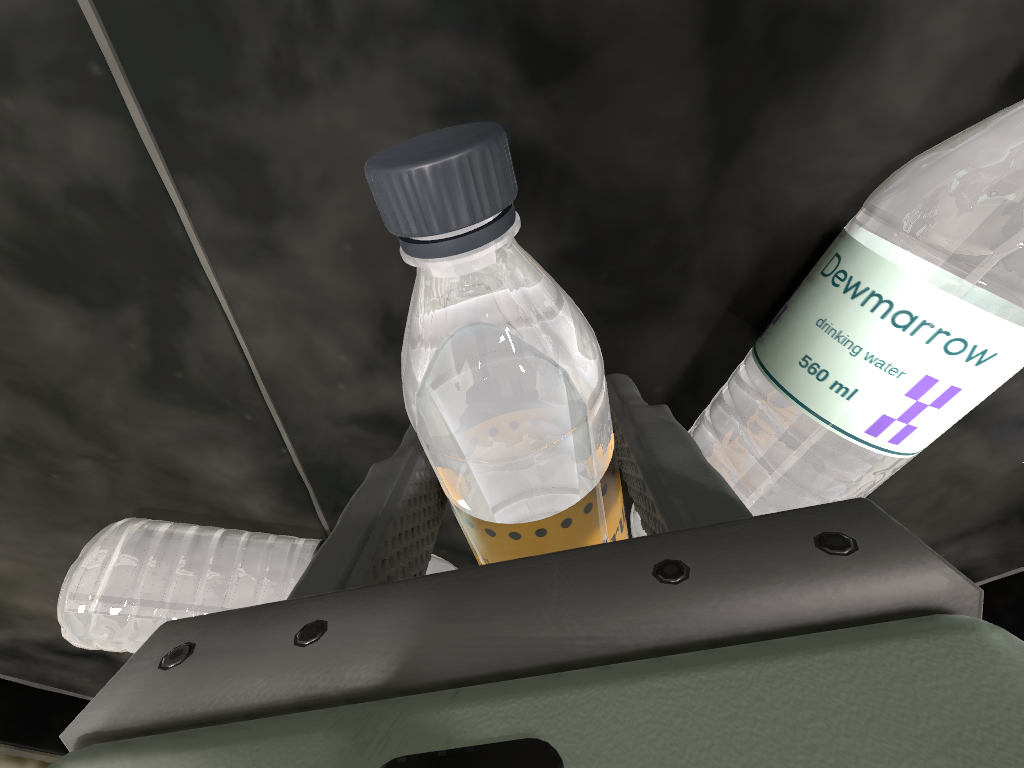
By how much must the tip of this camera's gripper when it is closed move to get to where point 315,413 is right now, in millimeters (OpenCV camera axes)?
(-97, -1, 44)

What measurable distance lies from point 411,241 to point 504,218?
0.84 inches

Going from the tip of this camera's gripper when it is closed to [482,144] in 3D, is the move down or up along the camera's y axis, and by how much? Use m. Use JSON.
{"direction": "up", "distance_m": 0.062}

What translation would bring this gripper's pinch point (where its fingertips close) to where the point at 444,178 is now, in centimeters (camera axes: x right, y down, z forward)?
(-1.8, -5.5, -8.9)

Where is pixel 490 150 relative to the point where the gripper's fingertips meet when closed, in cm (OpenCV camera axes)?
(-0.9, -6.2, -8.5)

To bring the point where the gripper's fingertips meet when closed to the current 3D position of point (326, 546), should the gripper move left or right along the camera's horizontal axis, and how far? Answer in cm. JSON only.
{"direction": "left", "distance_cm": 4.7}

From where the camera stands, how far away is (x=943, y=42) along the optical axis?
0.143 meters

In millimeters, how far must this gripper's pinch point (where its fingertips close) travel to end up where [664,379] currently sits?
74

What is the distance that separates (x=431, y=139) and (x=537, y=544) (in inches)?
4.37

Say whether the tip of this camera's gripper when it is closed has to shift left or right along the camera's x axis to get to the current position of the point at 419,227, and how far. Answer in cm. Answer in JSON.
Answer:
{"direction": "left", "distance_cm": 2.4}

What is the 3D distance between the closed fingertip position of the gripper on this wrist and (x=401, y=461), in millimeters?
55

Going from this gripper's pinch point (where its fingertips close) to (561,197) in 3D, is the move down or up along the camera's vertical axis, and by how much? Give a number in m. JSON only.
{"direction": "up", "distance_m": 0.079}

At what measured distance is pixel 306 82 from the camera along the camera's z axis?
147 millimetres

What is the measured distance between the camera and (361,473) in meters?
0.255

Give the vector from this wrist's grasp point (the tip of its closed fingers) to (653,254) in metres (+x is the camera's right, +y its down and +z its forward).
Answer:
(0.048, -0.063, -0.002)

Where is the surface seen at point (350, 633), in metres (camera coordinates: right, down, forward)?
(-0.022, 0.034, 0.067)

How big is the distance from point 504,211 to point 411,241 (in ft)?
0.072

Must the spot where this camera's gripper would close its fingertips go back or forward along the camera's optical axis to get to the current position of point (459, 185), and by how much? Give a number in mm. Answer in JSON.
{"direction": "back", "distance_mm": 87}

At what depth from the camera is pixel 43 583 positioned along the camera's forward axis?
31.6 cm

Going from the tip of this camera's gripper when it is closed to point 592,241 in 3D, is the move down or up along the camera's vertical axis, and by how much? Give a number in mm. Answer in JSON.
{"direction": "up", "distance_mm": 67}
